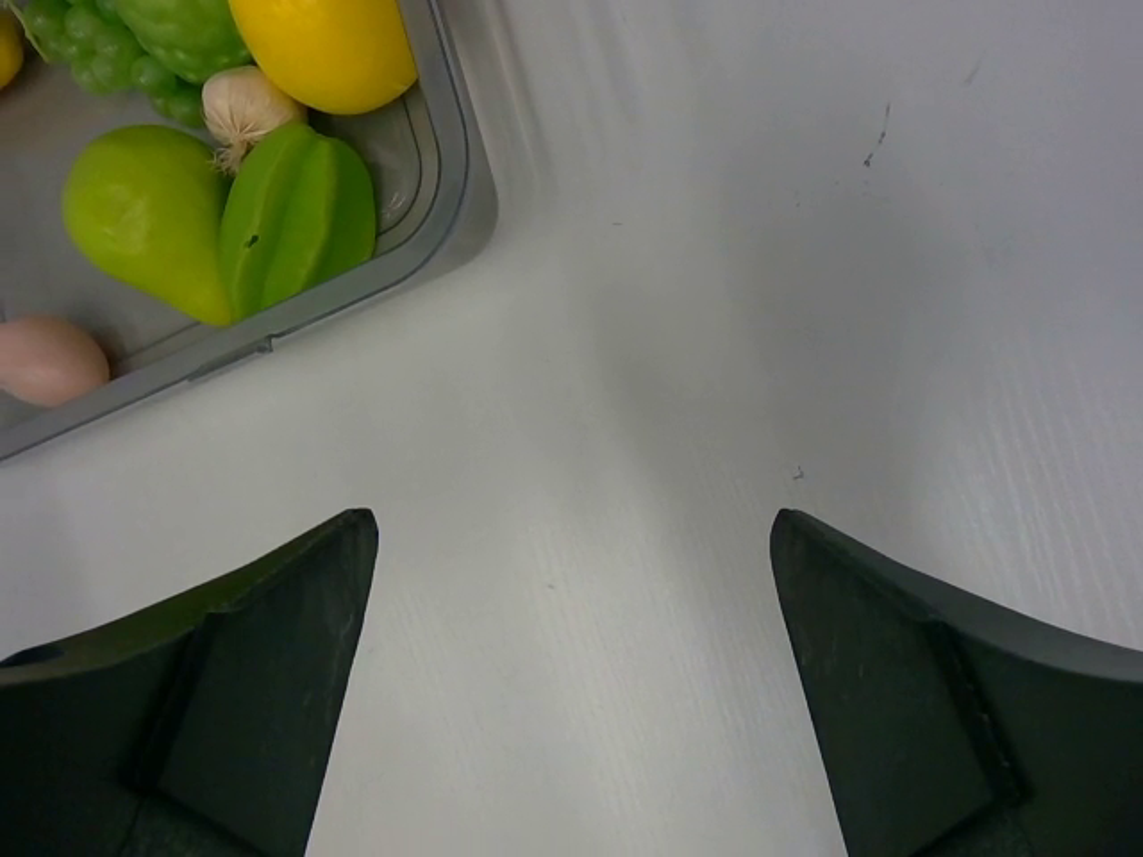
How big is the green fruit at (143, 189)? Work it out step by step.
Actual size ≈ 7.2 cm
Edges: (140, 125), (149, 291)
Apparent size = √((149 - 140)² + (291 - 125)²) = 166 px
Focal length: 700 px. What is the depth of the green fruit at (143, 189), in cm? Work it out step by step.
Distance from the camera = focal length × actual size / apparent size = 700 × 7.2 / 166 = 30.4 cm
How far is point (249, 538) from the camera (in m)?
0.366
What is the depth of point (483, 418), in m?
0.317
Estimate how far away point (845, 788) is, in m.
0.111
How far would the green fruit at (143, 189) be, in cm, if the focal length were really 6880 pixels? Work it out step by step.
Distance from the camera = focal length × actual size / apparent size = 6880 × 7.2 / 166 = 298.4 cm
